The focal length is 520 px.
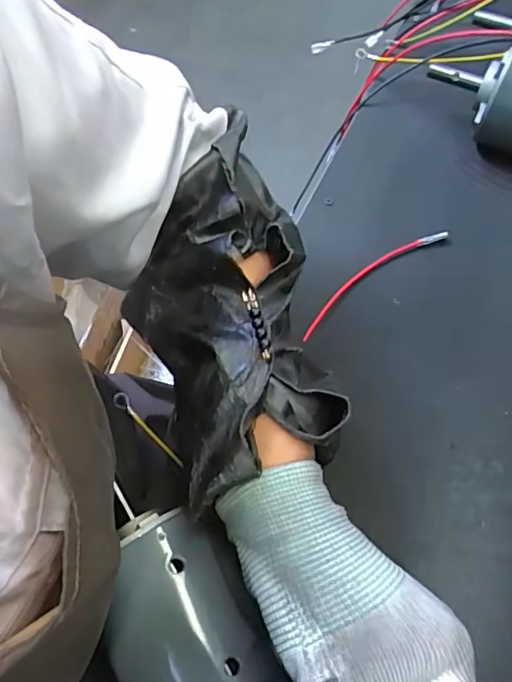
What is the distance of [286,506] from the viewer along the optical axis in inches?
8.32

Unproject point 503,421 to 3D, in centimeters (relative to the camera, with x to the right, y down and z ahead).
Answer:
(16.7, 5.5, 34.9)

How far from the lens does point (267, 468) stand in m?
0.218

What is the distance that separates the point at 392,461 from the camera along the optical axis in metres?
0.340

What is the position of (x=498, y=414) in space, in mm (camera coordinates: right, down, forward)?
(165, 50, 351)

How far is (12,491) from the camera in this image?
0.157 m

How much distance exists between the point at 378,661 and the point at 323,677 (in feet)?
0.067

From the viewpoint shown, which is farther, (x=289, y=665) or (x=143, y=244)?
(x=143, y=244)

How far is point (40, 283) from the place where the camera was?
193mm

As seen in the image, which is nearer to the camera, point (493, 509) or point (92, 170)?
point (92, 170)

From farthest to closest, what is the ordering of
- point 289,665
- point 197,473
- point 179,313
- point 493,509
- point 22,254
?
1. point 493,509
2. point 179,313
3. point 197,473
4. point 289,665
5. point 22,254

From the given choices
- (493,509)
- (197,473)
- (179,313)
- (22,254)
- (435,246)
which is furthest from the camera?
(435,246)

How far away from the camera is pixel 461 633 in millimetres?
199

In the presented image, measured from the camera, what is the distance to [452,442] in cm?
34.3

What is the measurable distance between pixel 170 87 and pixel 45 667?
245 mm

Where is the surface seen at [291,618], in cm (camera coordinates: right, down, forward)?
(1.3, 10.5, 19.4)

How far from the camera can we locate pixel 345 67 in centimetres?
166.3

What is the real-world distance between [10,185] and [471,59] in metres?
0.453

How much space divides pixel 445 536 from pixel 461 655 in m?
0.135

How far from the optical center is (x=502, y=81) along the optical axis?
1.318 feet

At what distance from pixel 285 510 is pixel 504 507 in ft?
0.622

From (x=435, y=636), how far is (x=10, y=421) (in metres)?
0.169

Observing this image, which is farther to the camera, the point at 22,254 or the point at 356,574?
the point at 356,574
